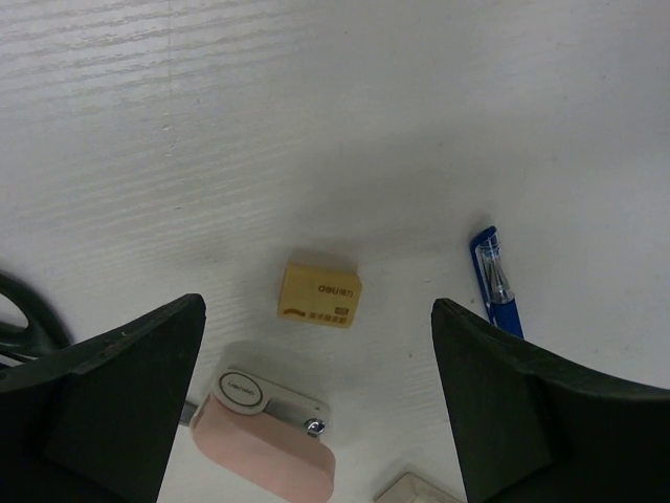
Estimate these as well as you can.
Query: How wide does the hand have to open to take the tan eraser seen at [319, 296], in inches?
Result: 1.3 in or so.
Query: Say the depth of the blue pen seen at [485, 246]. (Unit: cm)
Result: About 17.6 cm from the camera.
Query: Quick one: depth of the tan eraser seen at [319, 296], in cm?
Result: About 17.0 cm.
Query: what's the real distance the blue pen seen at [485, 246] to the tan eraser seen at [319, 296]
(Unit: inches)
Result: About 2.9 in, straight-line.
